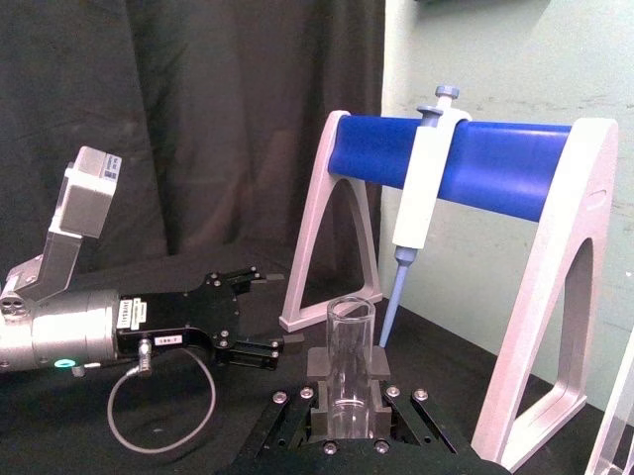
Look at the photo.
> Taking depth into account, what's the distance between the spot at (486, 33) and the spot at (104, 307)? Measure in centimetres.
73.4
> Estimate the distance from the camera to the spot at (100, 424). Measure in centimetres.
36.4
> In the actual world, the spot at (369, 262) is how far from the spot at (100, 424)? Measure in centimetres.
37.5
